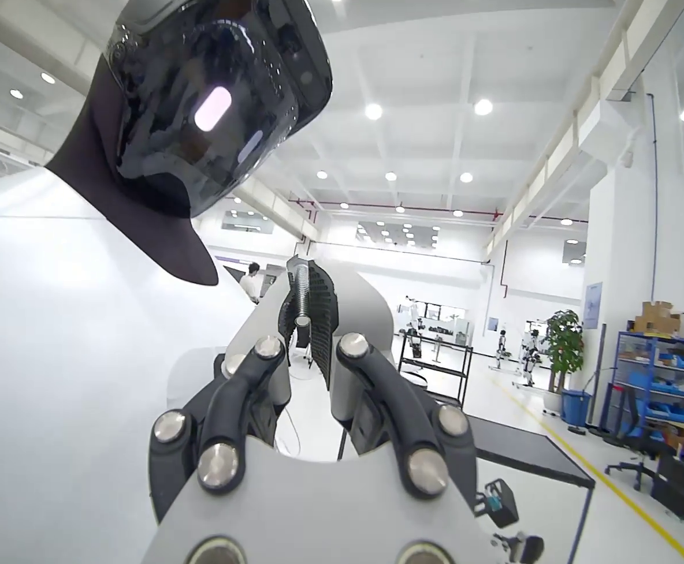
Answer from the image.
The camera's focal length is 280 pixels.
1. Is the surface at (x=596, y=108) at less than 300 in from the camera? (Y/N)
Y
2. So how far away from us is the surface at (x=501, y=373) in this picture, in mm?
About 6393 mm
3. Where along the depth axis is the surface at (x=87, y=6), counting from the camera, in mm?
About 3091 mm
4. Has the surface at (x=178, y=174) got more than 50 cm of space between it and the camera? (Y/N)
N
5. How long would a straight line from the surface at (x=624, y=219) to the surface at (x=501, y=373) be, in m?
About 3.912 m
